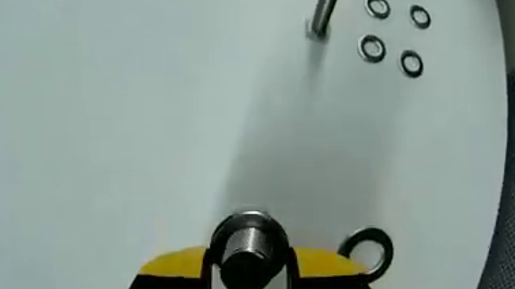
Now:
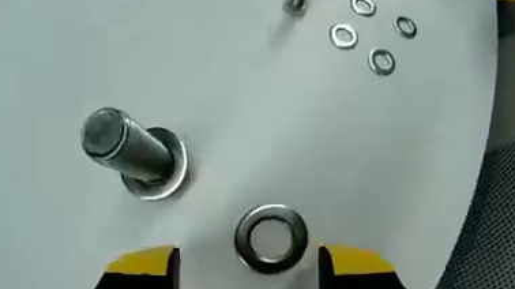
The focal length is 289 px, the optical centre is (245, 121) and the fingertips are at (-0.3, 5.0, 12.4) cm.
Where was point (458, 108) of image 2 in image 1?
[480, 86]
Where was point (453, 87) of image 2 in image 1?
[472, 67]
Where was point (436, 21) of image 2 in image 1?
out of view
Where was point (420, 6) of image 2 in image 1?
out of view
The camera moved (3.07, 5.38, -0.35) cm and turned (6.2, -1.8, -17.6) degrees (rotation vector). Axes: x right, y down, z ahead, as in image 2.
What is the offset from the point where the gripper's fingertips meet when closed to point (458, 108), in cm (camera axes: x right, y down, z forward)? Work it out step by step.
Same point in image 1: (480, 86)
Lens distortion: too large to triangulate
Depth ~ 15.9 cm
Right of the camera ~ 14.7 cm
Down from the camera ~ -0.9 cm
From the fingertips = (right, down, depth) - fingertips = (14.7, -0.9, 15.9) - (-0.3, 5.0, 12.4) = (15.0, -5.9, 3.5) cm
Between the fingers? no
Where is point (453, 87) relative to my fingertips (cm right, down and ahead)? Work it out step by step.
Same point in image 1: (472, 67)
Lens distortion: too large to triangulate
Depth ~ 16.3 cm
Right of the camera ~ 14.5 cm
Down from the camera ~ -2.3 cm
From the fingertips = (right, down, depth) - fingertips = (14.5, -2.3, 16.3) - (-0.3, 5.0, 12.4) = (14.8, -7.3, 3.9) cm
Between the fingers? no
